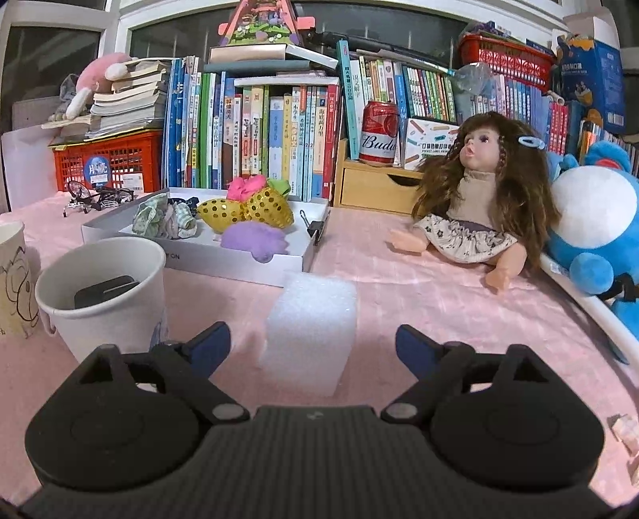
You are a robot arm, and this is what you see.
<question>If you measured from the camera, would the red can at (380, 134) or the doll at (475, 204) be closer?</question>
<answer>The doll</answer>
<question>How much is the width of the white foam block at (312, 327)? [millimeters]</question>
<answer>Approx. 48 mm</answer>
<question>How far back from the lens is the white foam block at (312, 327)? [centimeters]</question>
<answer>Approx. 15.1 cm</answer>
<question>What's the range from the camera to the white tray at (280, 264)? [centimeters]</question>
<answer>Approx. 26.8 cm</answer>
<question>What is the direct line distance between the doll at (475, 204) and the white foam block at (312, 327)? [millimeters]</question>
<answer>Approx. 314 mm</answer>
